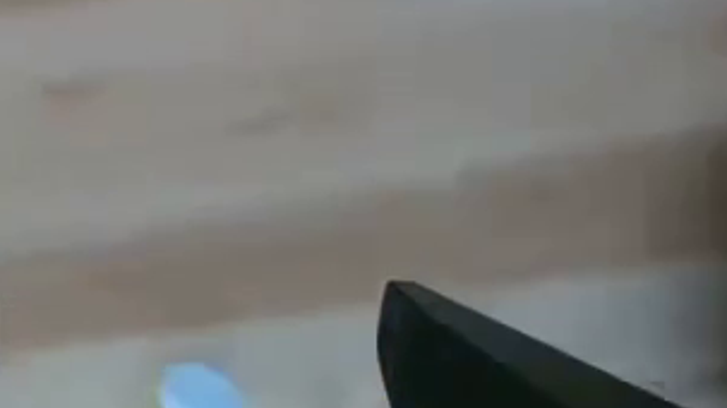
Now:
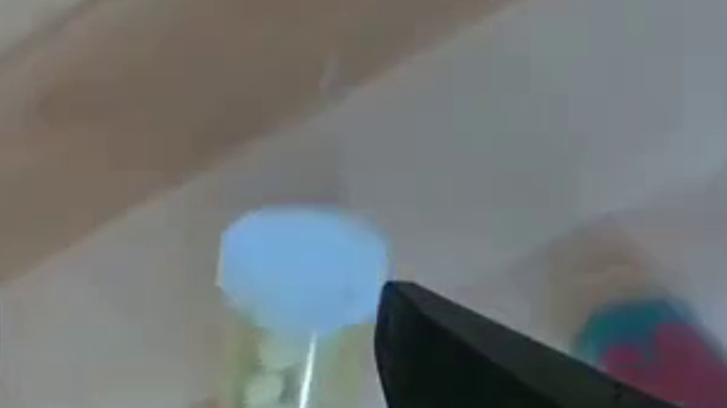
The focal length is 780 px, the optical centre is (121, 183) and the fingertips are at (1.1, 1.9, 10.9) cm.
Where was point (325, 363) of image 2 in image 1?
out of view
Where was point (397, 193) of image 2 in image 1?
[255, 377]
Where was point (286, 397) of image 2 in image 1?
out of view
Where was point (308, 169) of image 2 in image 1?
[215, 352]
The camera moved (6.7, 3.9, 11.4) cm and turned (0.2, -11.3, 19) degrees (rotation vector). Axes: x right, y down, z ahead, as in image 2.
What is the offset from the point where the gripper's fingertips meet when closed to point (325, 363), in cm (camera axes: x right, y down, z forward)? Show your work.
Same point in image 1: out of view, so can't triangulate
Depth by eye ~ 14.6 cm
Right of the camera = (x - centre x) * depth / focal length = (325 - 121) * 14.6 / 780 = 3.8 cm
Down from the camera = (y - centre y) * depth / focal length = (363 - 183) * 14.6 / 780 = 3.4 cm
Offset = (right, down, depth) - fingertips = (3.8, 3.4, 14.6) - (1.1, 1.9, 10.9) = (2.7, 1.5, 3.7) cm
Between the fingers? no
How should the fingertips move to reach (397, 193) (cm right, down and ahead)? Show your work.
Same point in image 1: (255, 377)
Lens distortion: small
Corrected for the turn = (255, 377) rotated by (-0.2, 11.3, -19) degrees = (480, 308)
Shift in y = 308 - 193 = 115 px
Pixels from centre = 308 - 183 = 125 px
Depth = (focal length * move down - pixels from centre * move ahead) / shift = (780 * 3.9 - 125 * 11.4) / 115 = (3042 - 1425) / 115 = 1617 / 115 = 14.1 cm
Right of the camera = (x - centre x) * depth / focal length = (397 - 121) * 14.1 / 780 = 5.0 cm
Down from the camera = (y - centre y) * depth / focal length = (193 - 183) * 14.1 / 780 = 0.2 cm
Offset = (right, down, depth) - fingertips = (5.0, 0.2, 14.1) - (1.1, 1.9, 10.9) = (3.9, -1.7, 3.2) cm
Between the fingers? no
